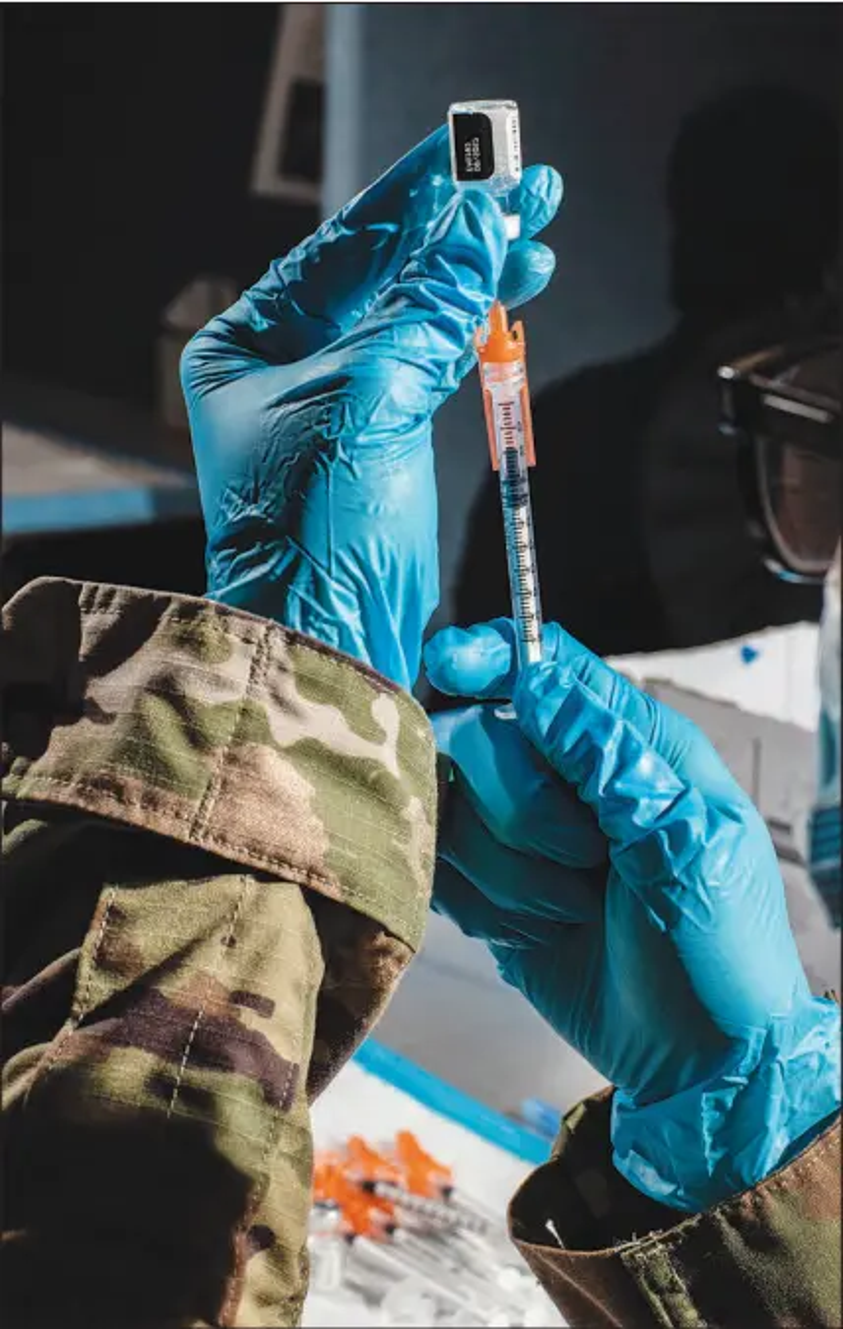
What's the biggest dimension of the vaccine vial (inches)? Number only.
1.3
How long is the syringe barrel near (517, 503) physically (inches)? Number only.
3.0
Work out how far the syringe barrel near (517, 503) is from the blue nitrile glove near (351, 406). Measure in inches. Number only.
2.4
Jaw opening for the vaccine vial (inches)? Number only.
0.7
